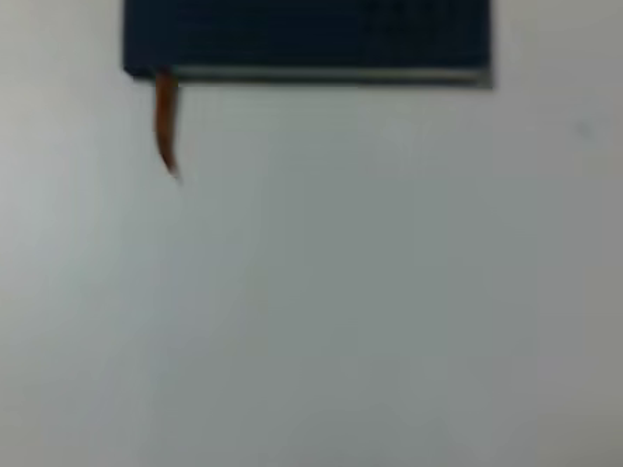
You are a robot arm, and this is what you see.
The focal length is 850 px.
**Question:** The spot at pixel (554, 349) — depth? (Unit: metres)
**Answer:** 0.374

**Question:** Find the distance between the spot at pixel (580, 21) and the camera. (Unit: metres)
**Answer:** 0.390

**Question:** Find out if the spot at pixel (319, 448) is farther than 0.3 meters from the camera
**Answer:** yep

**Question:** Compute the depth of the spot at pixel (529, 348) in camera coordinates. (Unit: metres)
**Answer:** 0.373

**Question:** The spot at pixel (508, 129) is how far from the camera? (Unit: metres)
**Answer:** 0.382

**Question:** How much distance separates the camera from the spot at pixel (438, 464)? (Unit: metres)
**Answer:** 0.365

